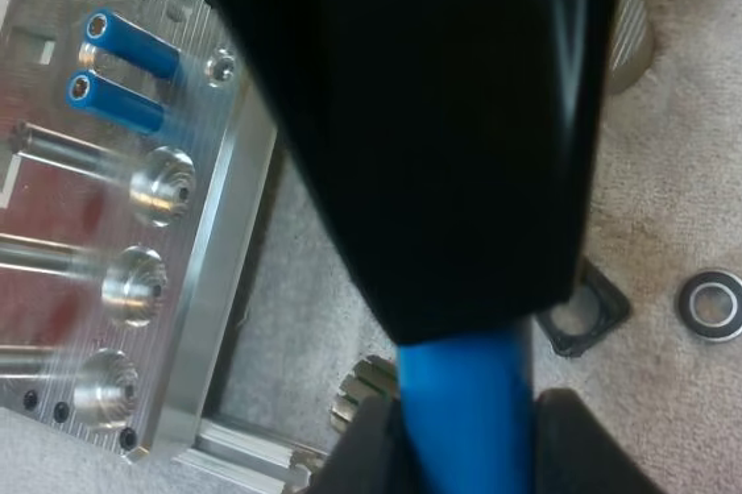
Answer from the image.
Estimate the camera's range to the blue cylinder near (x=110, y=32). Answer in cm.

37.0 centimeters

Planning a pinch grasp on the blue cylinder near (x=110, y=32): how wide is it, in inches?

0.7 inches

